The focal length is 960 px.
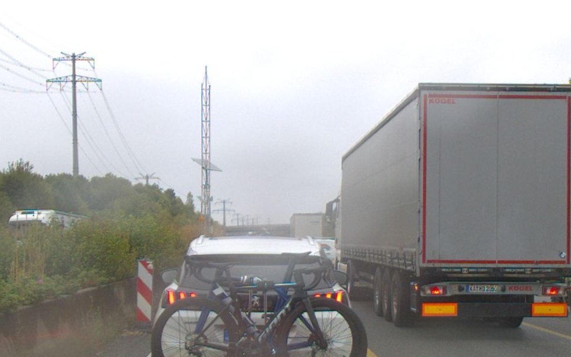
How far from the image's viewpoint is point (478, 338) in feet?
51.0

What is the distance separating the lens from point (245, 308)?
751 cm

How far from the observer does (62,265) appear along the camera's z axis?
15.6 meters

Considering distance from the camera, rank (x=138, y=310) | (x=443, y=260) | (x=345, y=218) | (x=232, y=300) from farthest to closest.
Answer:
(x=345, y=218) → (x=138, y=310) → (x=443, y=260) → (x=232, y=300)

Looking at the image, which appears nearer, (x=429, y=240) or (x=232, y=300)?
(x=232, y=300)

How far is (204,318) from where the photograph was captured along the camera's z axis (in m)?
7.68

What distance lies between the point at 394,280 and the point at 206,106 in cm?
4659

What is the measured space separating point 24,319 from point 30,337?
0.49 meters

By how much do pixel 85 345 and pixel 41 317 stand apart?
1.58m

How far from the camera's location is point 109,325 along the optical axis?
15033 mm

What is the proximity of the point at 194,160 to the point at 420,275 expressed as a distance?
170 feet

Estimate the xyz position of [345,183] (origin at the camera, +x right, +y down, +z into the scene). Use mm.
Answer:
(1813, 156, 29211)

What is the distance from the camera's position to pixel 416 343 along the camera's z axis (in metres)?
14.8

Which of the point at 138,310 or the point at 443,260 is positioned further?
the point at 138,310

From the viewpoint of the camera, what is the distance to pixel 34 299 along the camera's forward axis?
10.8 metres

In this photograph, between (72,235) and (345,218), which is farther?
(345,218)

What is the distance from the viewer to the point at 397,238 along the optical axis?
17.9 meters

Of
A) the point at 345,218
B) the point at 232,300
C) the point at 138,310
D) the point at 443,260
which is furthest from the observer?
the point at 345,218

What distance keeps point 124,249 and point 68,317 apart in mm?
5647

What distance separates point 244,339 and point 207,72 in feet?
192

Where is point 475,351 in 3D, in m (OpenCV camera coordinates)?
(2.88, 2.50, 14.45)

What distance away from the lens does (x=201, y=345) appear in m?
7.05

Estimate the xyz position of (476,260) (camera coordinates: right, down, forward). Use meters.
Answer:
(3.01, 1.24, 15.13)
